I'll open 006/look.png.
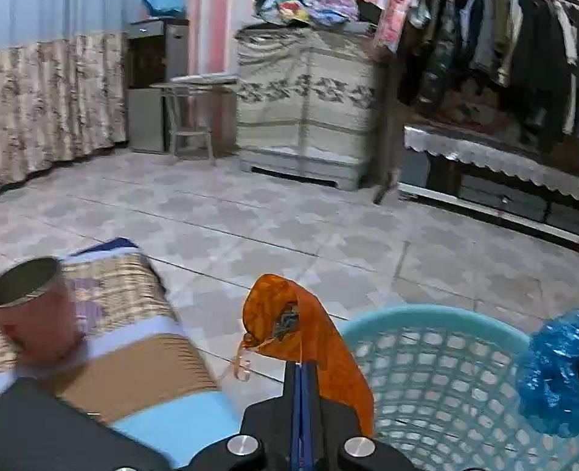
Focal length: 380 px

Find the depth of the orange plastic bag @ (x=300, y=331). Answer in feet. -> 0.4 feet
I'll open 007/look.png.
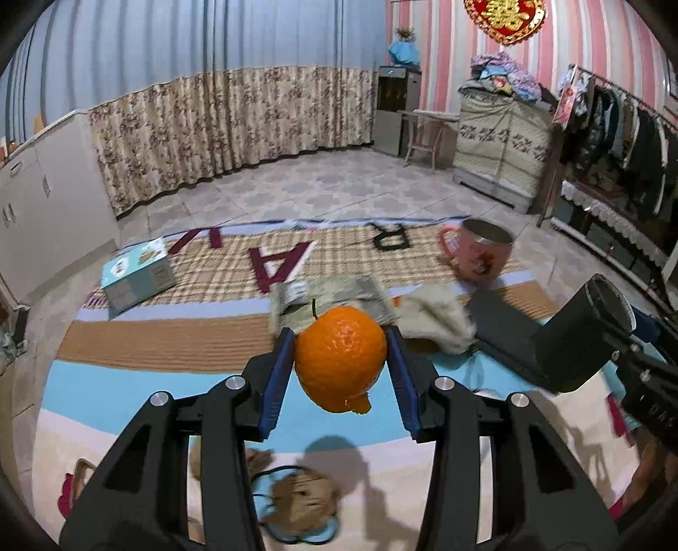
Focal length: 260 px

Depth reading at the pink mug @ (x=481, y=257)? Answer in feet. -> 0.9 feet
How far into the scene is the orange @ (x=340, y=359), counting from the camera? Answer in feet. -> 0.3 feet
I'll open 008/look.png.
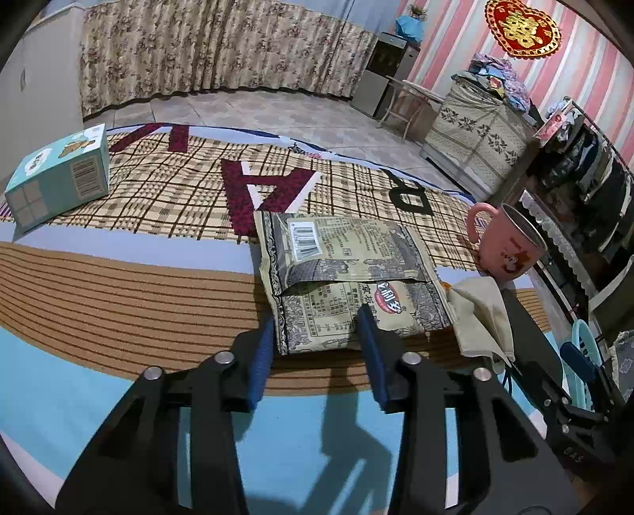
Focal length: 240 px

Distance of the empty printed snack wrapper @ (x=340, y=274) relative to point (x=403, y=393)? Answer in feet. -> 0.3 feet
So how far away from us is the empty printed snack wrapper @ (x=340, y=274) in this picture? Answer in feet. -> 0.4 feet
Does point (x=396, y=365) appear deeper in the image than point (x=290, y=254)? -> No
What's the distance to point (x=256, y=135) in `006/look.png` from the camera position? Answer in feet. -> 7.0 feet
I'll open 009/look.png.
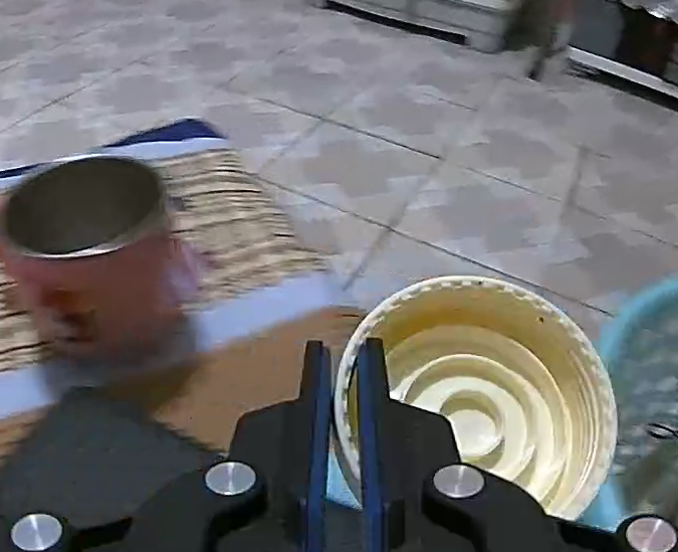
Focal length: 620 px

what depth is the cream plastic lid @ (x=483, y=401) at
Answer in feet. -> 0.4 feet
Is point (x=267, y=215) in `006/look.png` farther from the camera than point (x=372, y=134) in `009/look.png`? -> Yes
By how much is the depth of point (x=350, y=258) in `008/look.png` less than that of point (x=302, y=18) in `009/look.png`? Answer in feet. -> 6.0 feet
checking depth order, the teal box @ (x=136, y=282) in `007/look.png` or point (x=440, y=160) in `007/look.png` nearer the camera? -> The teal box @ (x=136, y=282) in `007/look.png`
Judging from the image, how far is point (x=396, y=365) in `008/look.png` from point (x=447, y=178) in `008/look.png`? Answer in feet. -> 7.2 feet
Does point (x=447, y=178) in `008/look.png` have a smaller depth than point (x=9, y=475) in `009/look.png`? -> No
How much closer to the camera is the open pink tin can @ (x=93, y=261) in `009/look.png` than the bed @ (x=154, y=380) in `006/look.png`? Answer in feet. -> 0.1 feet
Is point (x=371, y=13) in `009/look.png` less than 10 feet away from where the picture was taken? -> Yes
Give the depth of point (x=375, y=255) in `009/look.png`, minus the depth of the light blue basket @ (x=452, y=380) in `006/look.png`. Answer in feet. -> 2.5 feet
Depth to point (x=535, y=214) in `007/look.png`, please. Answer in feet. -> 5.6 feet
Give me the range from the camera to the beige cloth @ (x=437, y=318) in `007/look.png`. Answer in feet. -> 0.8 feet
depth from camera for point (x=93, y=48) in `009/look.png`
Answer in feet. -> 5.4 feet
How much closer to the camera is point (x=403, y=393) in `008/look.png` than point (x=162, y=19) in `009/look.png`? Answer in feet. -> 6.0 feet
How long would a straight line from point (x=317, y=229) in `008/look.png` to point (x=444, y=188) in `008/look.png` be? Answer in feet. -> 6.1 feet
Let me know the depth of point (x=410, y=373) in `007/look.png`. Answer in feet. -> 0.3 feet
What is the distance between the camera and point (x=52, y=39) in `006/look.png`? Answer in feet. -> 6.4 feet
